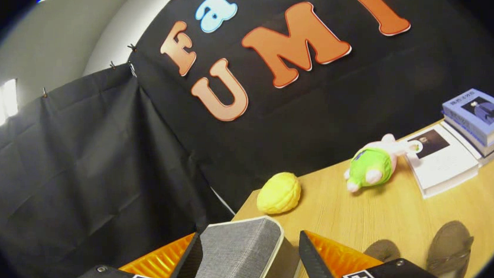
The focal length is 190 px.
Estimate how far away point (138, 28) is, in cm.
118.9
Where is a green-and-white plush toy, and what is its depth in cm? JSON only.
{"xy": [371, 169], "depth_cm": 39.2}
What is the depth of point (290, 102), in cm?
76.8
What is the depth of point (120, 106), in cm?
106.6
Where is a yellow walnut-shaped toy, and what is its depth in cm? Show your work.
Position in the image: (279, 194)
Endpoints: (256, 205), (299, 183)
Size in pixels = sqrt((299 - 256)^2 + (205 - 183)^2) = 48 px
Physical size ≈ 16.3 cm
Distance = focal length * physical size / size in pixels = 190 * 16.3 / 48 = 64.5 cm
